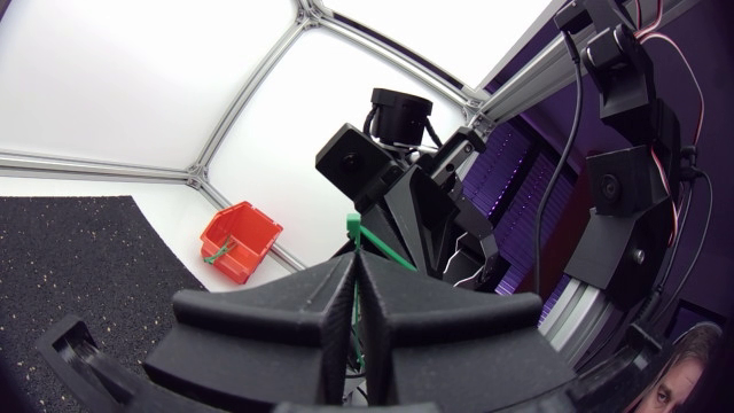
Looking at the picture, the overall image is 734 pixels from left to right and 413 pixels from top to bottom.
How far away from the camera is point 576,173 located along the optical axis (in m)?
2.137

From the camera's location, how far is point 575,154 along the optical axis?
2.064 metres

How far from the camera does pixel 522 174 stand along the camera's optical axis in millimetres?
2340

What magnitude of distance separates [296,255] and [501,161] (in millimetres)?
2487

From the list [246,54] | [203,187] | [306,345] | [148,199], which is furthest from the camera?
[203,187]

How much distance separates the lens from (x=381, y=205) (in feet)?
0.618

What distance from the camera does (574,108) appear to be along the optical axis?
164.2cm

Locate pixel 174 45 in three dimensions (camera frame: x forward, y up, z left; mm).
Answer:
(465, 357, 457)

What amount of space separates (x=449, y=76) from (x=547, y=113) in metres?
2.047

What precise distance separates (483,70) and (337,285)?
28.22 inches

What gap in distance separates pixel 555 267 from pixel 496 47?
2.255m

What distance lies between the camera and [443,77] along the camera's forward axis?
0.771m

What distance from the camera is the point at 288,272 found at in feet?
2.541

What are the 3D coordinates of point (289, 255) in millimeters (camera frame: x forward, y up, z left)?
(815, -224, 219)

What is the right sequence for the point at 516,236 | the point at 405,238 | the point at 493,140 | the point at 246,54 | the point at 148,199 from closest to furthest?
the point at 405,238, the point at 148,199, the point at 246,54, the point at 516,236, the point at 493,140

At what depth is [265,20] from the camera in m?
0.689

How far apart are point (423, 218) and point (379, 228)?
1.37 inches

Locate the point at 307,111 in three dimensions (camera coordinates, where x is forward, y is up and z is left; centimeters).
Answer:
(83.5, 25.1, 16.2)

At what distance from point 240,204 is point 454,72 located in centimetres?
74.0

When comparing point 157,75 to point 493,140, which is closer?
point 157,75

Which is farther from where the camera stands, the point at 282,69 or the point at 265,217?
the point at 282,69

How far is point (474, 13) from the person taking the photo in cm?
42.7

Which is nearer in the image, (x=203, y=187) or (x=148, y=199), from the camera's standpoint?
(x=148, y=199)
